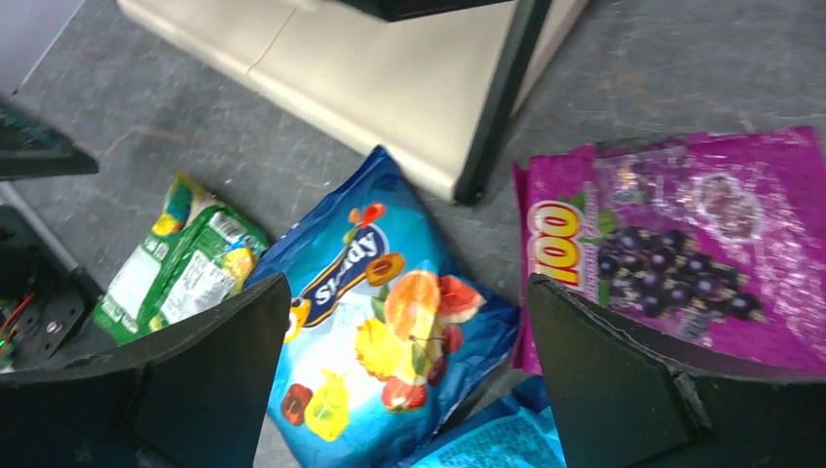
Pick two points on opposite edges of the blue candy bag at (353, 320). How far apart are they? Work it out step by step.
Real size ≈ 18.2 cm
Edges: (284, 236), (440, 425)
Apparent size = √((440 − 284)² + (425 − 236)²) = 245 px
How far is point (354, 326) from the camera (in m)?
0.271
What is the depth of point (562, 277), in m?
0.241
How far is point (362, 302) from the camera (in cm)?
27.2
